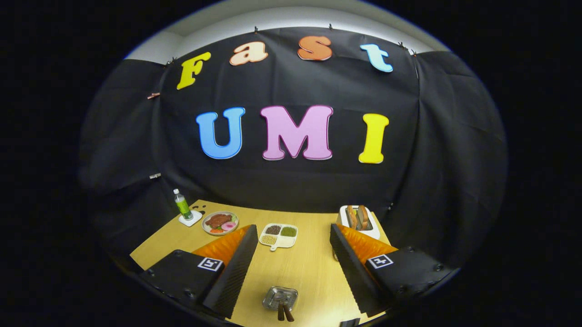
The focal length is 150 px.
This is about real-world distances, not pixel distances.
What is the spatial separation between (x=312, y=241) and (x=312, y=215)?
207 mm

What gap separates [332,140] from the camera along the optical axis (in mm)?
678

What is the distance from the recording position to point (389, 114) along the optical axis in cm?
59.4

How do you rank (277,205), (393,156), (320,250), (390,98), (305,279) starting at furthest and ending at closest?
(277,205) → (393,156) → (390,98) → (320,250) → (305,279)

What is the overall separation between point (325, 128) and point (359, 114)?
0.19 metres

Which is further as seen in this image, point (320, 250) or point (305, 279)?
point (320, 250)

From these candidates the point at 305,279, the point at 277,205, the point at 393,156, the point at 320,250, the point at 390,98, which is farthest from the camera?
the point at 277,205

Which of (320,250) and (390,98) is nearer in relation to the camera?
(320,250)

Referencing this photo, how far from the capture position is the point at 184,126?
72.0cm

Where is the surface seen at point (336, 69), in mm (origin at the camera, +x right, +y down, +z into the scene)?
(202, -553, 542)

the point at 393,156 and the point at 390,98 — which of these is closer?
the point at 390,98

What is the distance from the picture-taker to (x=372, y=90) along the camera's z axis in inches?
22.12

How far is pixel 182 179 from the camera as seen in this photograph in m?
0.90

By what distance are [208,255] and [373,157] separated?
788 mm

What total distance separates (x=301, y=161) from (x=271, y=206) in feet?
1.22

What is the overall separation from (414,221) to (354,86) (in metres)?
0.94

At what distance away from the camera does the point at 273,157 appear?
28.98 inches

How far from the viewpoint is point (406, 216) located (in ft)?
2.29

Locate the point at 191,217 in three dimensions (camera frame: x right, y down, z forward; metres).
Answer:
(-0.596, 0.319, 0.663)

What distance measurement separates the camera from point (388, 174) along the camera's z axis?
0.71 m

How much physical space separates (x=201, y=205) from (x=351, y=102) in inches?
44.91

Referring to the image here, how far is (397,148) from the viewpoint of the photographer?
65.6 centimetres

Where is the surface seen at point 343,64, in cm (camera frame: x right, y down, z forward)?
(23.7, -59.2, 52.6)
